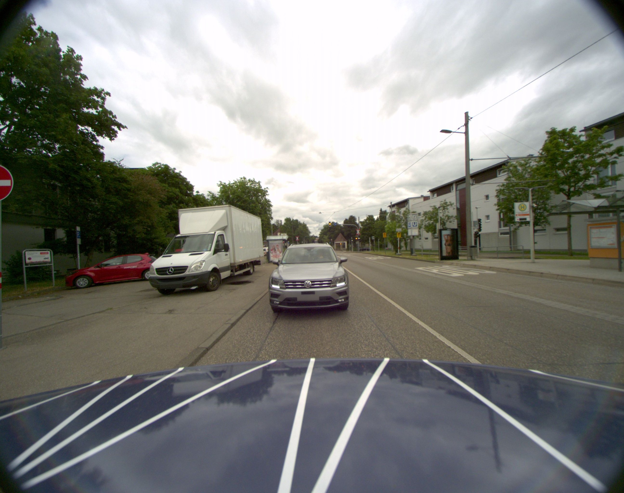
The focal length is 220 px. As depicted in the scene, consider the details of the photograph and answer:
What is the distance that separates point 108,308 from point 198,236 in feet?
11.2

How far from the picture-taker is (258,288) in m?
9.03

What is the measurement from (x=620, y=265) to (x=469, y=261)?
746 centimetres

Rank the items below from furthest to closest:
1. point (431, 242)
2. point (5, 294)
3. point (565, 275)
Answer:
point (431, 242)
point (5, 294)
point (565, 275)

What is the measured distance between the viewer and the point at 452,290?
7737 millimetres

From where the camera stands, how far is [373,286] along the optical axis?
856 centimetres

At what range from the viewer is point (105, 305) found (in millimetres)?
7022

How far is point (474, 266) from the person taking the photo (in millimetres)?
12316

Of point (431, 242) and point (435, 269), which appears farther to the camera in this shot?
point (431, 242)

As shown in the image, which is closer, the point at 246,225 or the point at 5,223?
the point at 246,225

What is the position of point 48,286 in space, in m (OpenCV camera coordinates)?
(-13.79, 1.94, 11.40)

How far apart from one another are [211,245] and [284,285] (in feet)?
15.8

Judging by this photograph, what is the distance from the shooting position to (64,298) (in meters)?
8.66

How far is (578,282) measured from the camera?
7320 millimetres

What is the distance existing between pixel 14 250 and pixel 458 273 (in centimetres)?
2646

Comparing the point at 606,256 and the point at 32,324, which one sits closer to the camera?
the point at 32,324

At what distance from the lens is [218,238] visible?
8.67m

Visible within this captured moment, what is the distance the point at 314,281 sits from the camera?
4.58m

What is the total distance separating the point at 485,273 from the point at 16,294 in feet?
70.7

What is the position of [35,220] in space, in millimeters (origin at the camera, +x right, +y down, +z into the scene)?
(-18885, -1904, 14922)

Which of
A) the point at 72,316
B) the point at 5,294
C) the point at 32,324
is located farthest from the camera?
the point at 5,294

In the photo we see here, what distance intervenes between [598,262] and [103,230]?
26384mm

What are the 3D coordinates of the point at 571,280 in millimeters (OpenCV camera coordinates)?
(8862, 1086, 7524)
